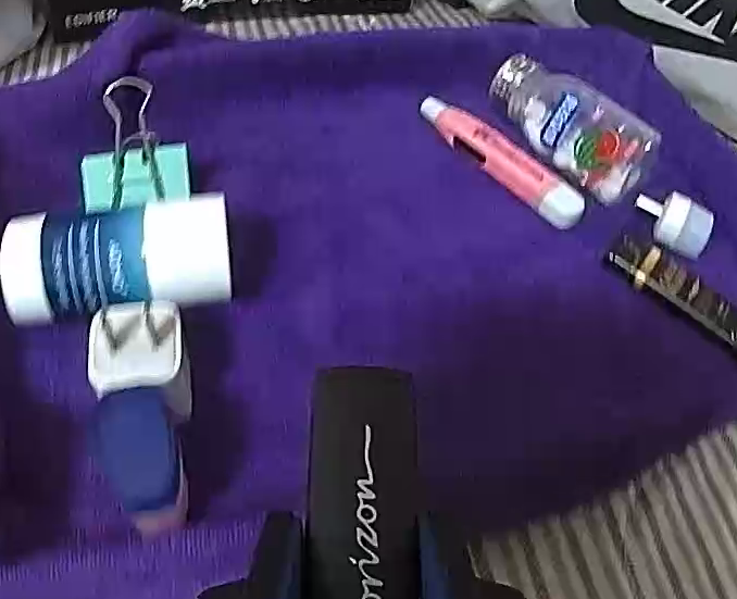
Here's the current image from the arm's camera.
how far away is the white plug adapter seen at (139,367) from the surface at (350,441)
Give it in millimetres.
approx. 83 millimeters

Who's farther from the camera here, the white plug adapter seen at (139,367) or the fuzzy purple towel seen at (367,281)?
the fuzzy purple towel

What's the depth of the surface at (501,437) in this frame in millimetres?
approx. 210 millimeters

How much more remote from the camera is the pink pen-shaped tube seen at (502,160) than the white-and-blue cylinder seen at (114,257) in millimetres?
approx. 81 millimeters

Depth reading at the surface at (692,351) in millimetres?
approx. 242 millimeters

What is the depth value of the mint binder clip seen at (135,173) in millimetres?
approx. 242 millimeters

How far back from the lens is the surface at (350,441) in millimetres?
approx. 123 millimeters

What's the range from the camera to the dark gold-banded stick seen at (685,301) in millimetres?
approx. 246 millimeters

